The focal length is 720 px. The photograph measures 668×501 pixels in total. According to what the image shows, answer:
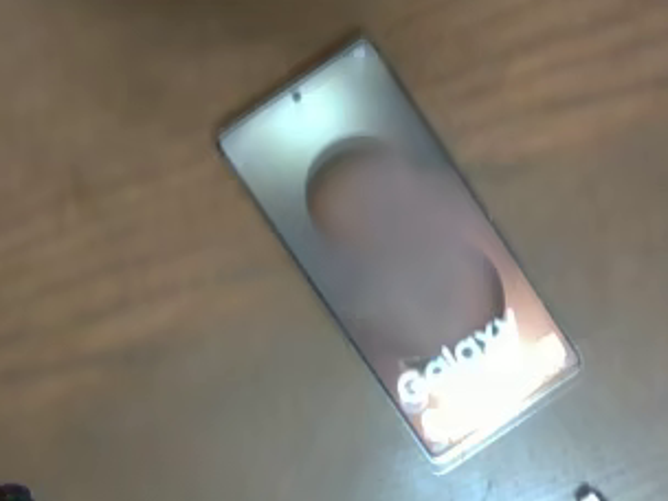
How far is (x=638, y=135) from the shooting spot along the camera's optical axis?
296 mm

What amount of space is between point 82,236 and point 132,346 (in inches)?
1.94

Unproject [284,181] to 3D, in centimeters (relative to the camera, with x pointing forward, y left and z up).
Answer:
(29.4, 1.9, 2.8)

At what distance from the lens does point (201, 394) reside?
0.982 ft

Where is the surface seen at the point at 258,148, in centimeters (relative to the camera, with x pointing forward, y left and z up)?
(29.1, 3.0, 4.1)

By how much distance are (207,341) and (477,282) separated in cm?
11.5

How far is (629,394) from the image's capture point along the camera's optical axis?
0.977ft

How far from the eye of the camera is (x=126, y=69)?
298 mm

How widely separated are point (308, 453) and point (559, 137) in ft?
0.557

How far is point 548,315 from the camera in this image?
11.61 inches

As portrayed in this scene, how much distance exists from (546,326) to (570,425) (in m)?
0.045

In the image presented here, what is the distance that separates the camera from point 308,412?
0.981 feet

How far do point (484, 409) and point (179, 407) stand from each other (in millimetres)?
128

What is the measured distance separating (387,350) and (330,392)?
0.030 metres

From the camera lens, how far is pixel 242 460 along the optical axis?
30.0 cm

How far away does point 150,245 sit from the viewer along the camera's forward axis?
11.75 inches

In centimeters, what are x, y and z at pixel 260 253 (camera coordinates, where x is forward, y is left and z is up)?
(29.8, 3.0, -0.2)

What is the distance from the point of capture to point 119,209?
0.979 ft
